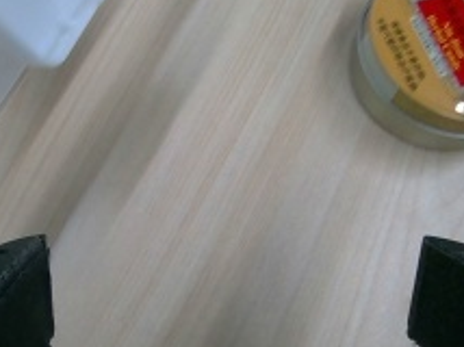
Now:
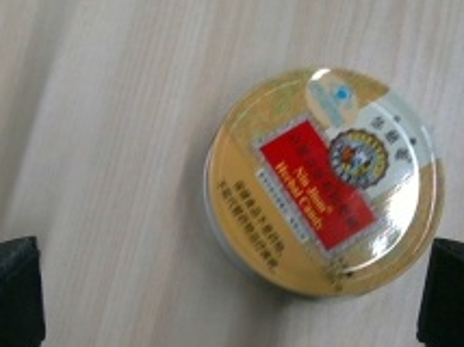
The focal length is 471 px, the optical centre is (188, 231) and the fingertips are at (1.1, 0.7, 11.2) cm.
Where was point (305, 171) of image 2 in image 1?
[450, 26]
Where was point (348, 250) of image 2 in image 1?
out of view
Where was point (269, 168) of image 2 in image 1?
[422, 17]
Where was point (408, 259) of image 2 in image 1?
out of view
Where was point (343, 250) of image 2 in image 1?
out of view
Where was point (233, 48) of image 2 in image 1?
out of view
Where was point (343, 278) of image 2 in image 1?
out of view
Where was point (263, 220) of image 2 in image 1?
[410, 53]
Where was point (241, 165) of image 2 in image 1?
[399, 10]
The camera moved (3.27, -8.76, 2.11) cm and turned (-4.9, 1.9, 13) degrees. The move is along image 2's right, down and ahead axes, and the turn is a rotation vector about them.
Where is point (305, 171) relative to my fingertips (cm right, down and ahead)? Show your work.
Match in image 1: (450, 26)
Lens distortion: small
Without the rotation = (450, 26) rotated by (4.9, -1.9, -13) degrees = (383, -74)
Parallax in y = -74 - 171 = -245 px
Pixels from centre = -74 - 231 = -305 px
Depth = (focal length · move down - pixels from centre · move ahead) / parallax = (471 · (-8.76) - (-305) · 2.11) / (-245) = (-4125.96 - (-643.55)) / (-245) = -3482.41 / (-245) = 14.2 cm
Right of the camera = (x - centre x) · depth / focal length = (305 - 188) · 14.2 / 471 = 3.5 cm
Down from the camera = (y - centre y) · depth / focal length = (171 - 231) · 14.2 / 471 = -1.8 cm
Offset = (right, down, depth) - fingertips = (3.5, -1.8, 14.2) - (1.1, 0.7, 11.2) = (2.4, -2.5, 3.0) cm
Would closing now pinch that exact spot? no
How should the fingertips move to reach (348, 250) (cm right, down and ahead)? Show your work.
Match in image 1: out of view, so can't triangulate
Estimated depth ≈ 13.5 cm
Right of the camera = (x - centre x) · depth / focal length = (348 - 188) · 13.5 / 471 = 4.6 cm
Down from the camera = (y - centre y) · depth / focal length = (250 - 231) · 13.5 / 471 = 0.5 cm
Offset = (right, down, depth) - fingertips = (4.6, 0.5, 13.5) - (1.1, 0.7, 11.2) = (3.5, -0.2, 2.3) cm
Would closing now pinch that exact spot? no
